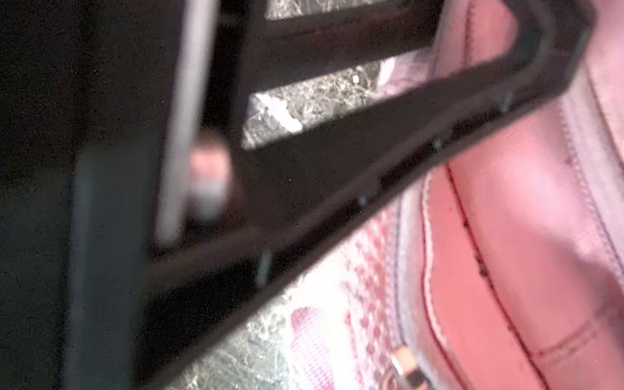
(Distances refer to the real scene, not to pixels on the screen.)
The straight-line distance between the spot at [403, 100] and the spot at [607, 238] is 5 centimetres.
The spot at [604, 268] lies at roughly 9 centimetres from the camera.
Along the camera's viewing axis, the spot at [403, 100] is 7 centimetres out.
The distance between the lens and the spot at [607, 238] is 9 centimetres.
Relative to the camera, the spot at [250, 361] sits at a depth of 20 centimetres.
